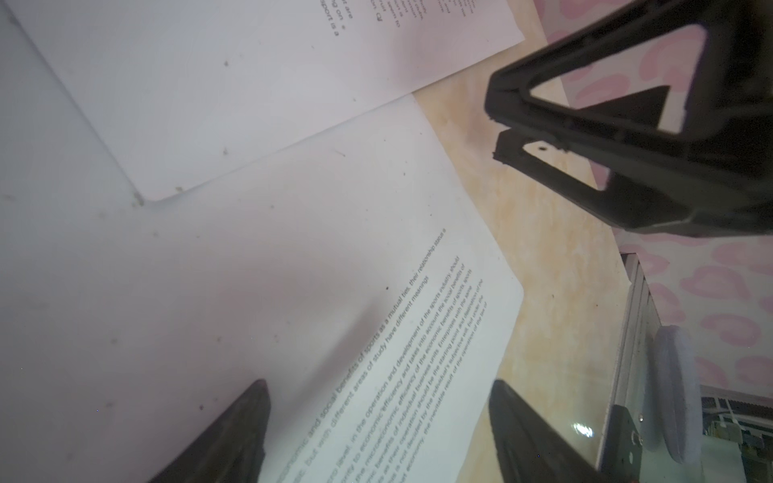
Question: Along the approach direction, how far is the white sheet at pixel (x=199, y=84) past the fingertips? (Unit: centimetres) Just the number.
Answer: 4.5

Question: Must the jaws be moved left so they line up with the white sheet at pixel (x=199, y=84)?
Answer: Yes.

